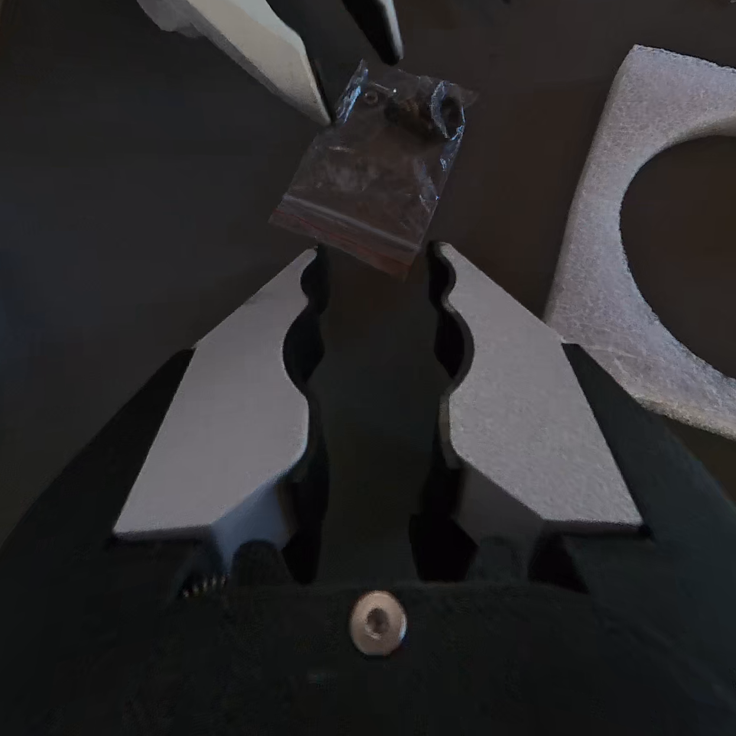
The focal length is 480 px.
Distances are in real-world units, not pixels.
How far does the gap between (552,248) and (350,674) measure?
13.3cm

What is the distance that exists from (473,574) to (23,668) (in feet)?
0.163

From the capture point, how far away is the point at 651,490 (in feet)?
0.229

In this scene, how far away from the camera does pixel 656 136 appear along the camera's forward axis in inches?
5.45

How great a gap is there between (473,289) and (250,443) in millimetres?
60

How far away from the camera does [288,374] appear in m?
0.094

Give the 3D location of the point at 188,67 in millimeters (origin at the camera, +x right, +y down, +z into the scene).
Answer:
(-67, -113, 164)

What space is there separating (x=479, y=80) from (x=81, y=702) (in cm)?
18.4

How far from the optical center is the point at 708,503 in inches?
2.68

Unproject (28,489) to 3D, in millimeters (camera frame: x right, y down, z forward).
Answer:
(-97, 32, 148)

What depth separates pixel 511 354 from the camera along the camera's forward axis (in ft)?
0.301

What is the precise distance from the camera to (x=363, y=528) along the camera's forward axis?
0.141m

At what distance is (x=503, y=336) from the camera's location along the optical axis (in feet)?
0.315

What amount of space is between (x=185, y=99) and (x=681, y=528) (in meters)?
0.188

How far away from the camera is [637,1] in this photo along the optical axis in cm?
15.8

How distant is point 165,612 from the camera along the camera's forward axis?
0.057 metres

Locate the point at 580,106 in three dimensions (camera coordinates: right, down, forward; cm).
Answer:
(7.6, -9.4, 15.4)

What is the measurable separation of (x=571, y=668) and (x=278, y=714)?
28 millimetres
